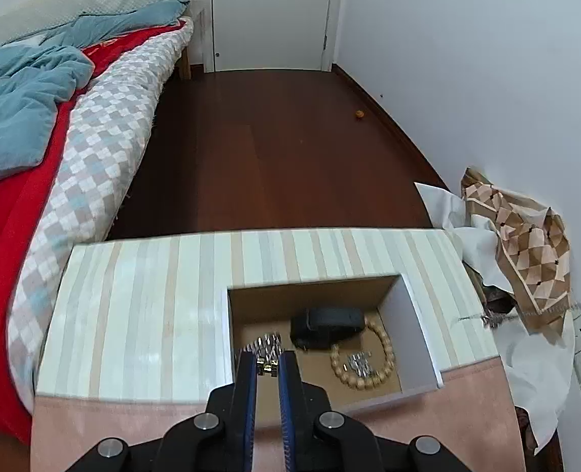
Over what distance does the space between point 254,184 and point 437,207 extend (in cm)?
67.1

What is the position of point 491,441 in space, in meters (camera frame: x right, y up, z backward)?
(0.249, -0.228, -0.250)

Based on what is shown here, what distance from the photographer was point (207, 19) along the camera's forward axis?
5.602 feet

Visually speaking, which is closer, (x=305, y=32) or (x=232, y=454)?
(x=232, y=454)

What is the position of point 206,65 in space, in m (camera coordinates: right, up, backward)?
(-0.583, 1.280, -1.992)

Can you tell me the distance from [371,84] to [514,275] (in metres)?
1.46

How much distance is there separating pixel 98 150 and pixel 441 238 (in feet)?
2.06

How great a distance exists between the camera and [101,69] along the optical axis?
0.78 meters

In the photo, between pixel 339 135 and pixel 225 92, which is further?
pixel 225 92

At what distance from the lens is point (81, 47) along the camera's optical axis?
1155 mm

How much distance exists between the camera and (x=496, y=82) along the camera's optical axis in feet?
2.64

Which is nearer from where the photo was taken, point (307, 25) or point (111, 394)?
point (111, 394)

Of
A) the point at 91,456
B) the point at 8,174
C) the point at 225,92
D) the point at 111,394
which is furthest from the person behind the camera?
the point at 225,92

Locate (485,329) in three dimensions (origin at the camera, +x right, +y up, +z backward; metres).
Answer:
(0.272, -0.116, -0.352)

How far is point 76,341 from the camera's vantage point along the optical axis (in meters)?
0.28

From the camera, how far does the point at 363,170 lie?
4.393 feet

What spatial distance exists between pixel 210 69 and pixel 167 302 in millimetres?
2194

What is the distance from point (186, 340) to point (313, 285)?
0.483ft

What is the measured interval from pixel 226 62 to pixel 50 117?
1855mm

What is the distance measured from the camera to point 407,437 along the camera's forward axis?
25.6cm

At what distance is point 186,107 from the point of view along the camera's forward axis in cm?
161.3

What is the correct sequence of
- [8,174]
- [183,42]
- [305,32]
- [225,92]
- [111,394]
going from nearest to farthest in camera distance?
[111,394] < [8,174] < [183,42] < [225,92] < [305,32]

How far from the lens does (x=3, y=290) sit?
25.0cm
